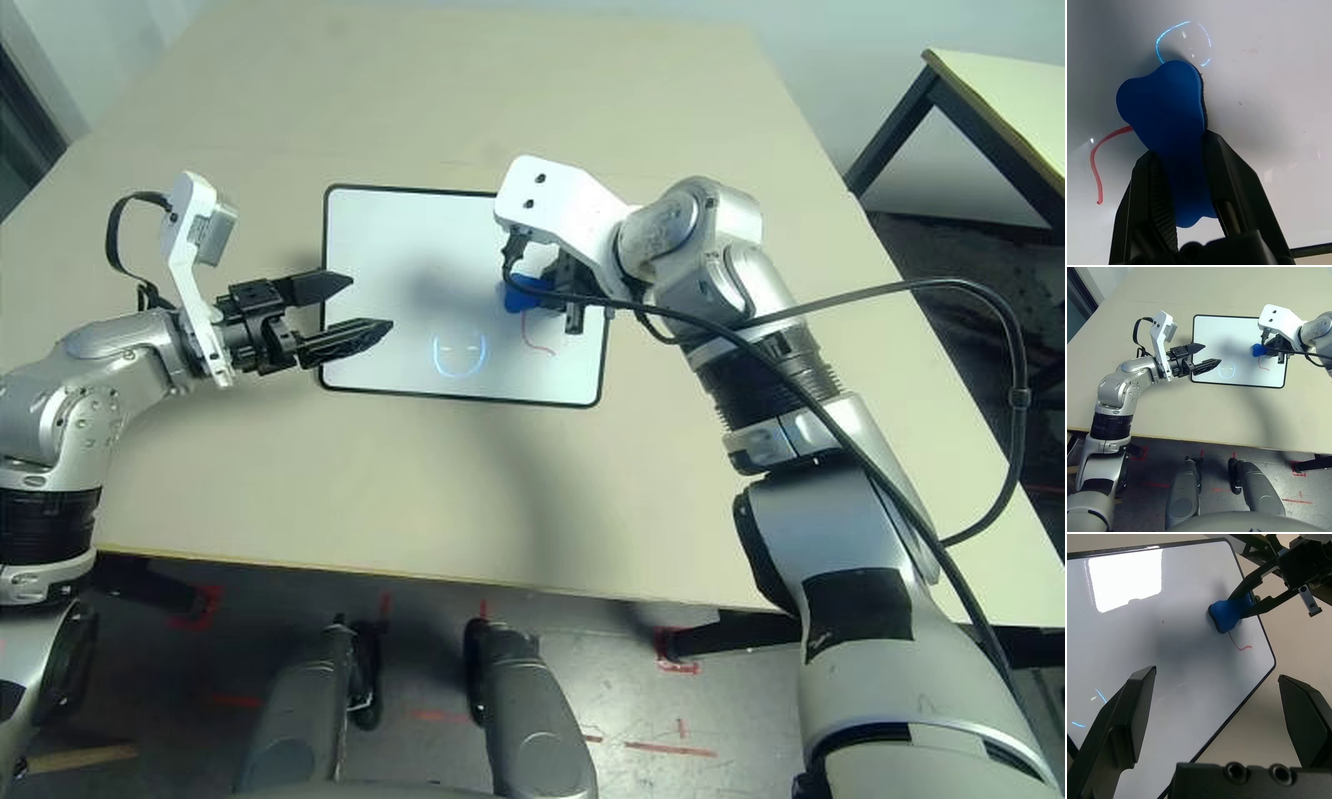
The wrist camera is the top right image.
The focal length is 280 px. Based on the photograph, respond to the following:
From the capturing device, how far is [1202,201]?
0.141 meters

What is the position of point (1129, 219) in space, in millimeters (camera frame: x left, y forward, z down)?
(24, 95, 30)

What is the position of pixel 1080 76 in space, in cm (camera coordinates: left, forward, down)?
(6.6, 15.1, -3.2)

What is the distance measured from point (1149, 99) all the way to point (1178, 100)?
0.013 meters

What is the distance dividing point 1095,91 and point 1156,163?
0.199 feet

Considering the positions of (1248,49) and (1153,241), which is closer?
(1153,241)

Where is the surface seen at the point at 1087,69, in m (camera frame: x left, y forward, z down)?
(0.062, 0.149, -0.035)

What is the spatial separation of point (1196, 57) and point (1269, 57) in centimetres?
3.6

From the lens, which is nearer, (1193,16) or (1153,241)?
(1153,241)

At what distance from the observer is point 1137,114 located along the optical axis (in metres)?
0.130

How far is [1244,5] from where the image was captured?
0.134 meters

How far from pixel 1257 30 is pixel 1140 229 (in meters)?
0.105

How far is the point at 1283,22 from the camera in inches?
5.36

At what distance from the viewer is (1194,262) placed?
0.219 feet

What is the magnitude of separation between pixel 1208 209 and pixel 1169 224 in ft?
0.106

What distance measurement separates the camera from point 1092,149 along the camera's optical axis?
0.165 metres

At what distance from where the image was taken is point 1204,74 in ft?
0.480

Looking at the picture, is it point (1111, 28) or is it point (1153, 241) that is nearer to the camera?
point (1153, 241)

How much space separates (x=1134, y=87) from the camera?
0.427 feet

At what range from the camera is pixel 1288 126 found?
0.506 feet
